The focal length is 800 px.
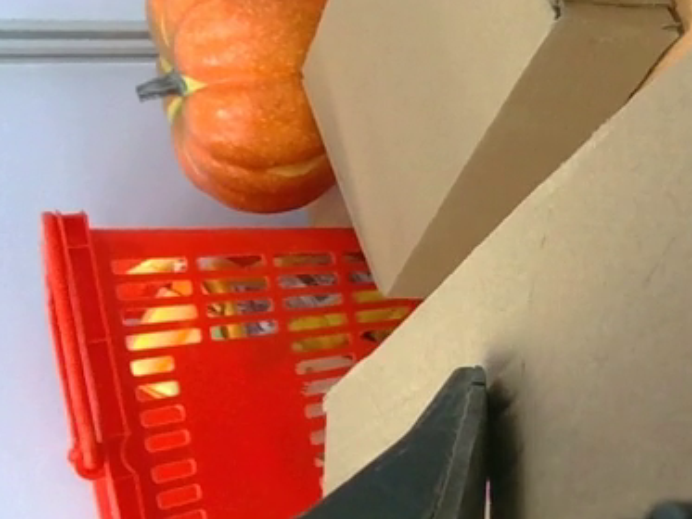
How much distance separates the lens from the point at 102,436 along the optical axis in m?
0.477

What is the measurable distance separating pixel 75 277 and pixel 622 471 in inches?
17.45

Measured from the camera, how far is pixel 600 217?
4.65 inches

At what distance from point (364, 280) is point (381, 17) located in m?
0.195

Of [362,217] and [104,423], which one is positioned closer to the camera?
[104,423]

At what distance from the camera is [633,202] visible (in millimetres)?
110

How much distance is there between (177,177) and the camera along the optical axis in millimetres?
878

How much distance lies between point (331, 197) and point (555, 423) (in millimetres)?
573

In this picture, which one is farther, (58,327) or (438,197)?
(58,327)

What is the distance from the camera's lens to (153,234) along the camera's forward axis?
1.739 feet

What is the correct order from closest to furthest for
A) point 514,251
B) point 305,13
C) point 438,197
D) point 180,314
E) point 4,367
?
point 514,251 < point 438,197 < point 180,314 < point 305,13 < point 4,367

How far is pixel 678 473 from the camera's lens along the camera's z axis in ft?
0.277

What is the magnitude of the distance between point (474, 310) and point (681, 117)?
6.6cm

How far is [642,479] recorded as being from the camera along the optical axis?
0.293ft

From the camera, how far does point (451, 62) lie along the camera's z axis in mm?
390

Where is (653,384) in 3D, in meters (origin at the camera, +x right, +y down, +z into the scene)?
(0.038, 0.016, 0.094)

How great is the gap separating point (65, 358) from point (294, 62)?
25.2cm

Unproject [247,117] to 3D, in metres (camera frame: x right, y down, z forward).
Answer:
(-0.066, -0.100, 0.598)

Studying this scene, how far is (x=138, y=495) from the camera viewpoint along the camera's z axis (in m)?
0.482

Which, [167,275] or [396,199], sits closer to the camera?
[396,199]

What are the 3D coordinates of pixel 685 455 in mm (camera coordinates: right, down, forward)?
(38, 22, 84)

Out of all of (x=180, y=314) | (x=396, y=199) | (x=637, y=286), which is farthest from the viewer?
(x=180, y=314)
